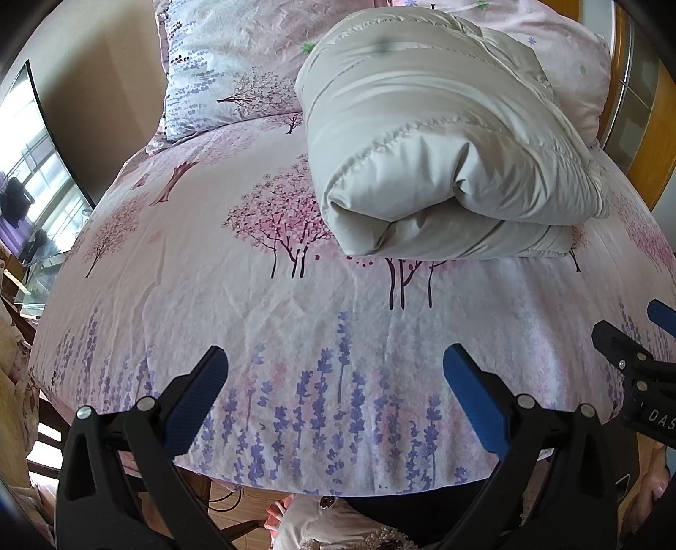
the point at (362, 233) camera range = 0.129 m
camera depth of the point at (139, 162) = 0.382 m
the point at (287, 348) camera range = 0.163 m
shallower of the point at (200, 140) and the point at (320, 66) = The point at (320, 66)
